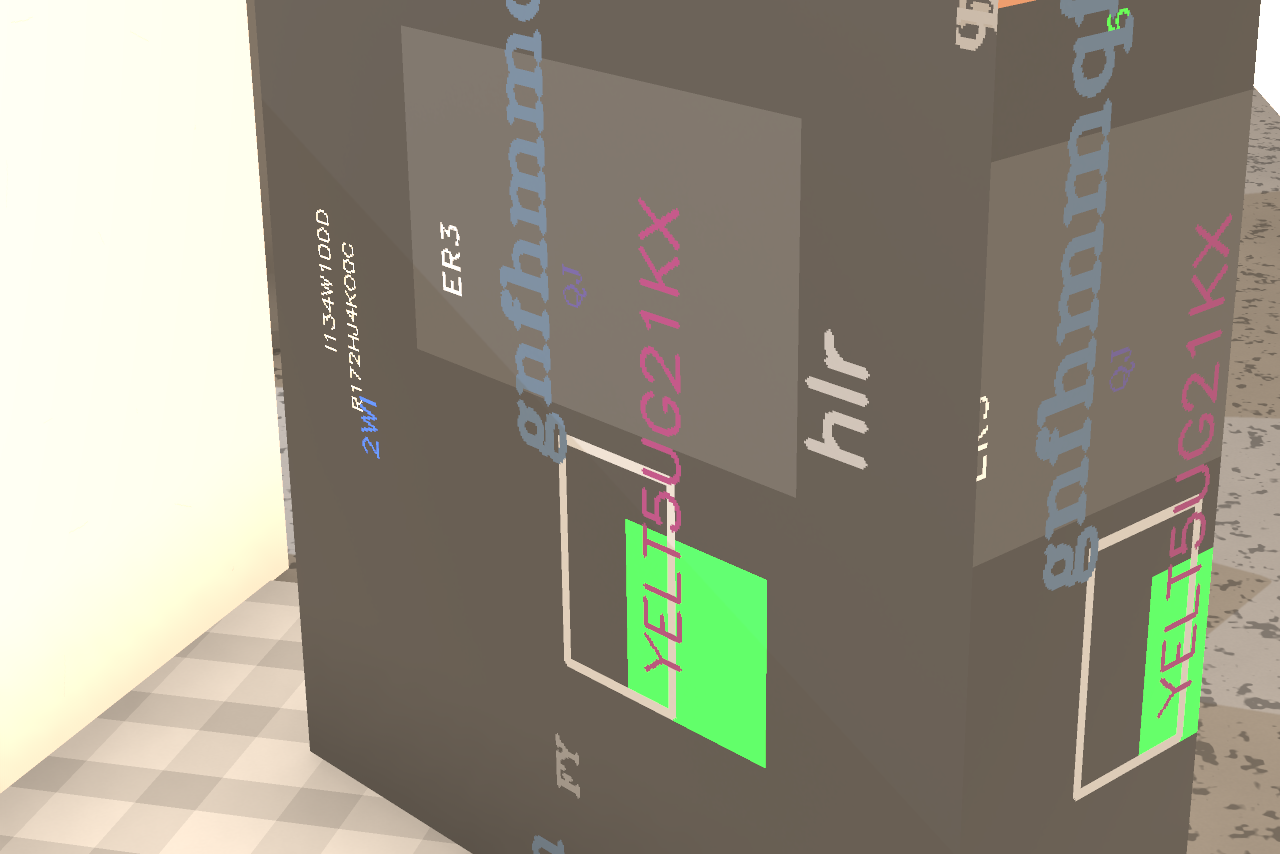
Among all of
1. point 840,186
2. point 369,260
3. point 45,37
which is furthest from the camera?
point 45,37

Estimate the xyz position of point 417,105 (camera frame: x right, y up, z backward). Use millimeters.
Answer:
(-38, 55, -391)

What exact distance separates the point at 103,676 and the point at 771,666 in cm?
19.6

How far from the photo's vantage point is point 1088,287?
321 mm

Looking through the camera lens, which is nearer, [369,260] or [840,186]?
[840,186]

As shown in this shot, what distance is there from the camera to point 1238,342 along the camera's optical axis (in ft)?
2.355

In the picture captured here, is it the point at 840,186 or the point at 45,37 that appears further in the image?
the point at 45,37

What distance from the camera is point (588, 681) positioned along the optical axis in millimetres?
397

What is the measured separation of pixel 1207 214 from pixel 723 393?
0.077m

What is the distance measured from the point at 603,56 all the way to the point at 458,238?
0.054m

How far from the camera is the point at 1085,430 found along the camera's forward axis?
1.084 feet

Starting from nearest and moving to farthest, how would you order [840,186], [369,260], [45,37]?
1. [840,186]
2. [369,260]
3. [45,37]

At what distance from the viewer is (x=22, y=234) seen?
17.70 inches

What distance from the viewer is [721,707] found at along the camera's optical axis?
37.1cm

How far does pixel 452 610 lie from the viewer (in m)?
0.424

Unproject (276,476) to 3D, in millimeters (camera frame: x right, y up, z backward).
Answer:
(-89, -12, -557)

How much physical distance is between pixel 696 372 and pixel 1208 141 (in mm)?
85

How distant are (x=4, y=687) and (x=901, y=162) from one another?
242mm

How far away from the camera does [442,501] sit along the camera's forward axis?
41.7 centimetres

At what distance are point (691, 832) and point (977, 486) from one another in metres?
0.100

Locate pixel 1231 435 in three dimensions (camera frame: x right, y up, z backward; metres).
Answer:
(0.168, -0.002, -0.644)

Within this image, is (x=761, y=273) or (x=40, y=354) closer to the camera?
(x=761, y=273)

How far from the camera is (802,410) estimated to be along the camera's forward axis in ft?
1.110
